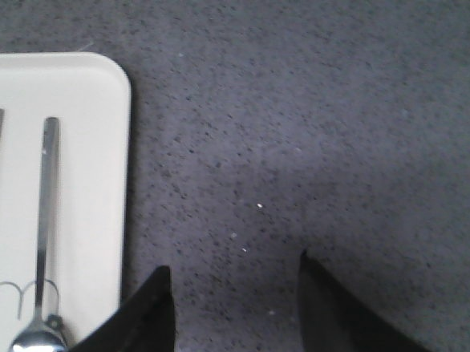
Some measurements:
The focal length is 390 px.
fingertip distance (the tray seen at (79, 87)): 9 inches
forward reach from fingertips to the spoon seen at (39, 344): 3 inches
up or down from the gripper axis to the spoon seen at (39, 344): down
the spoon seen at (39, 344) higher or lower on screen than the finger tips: lower
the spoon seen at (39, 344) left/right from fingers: 4 inches left
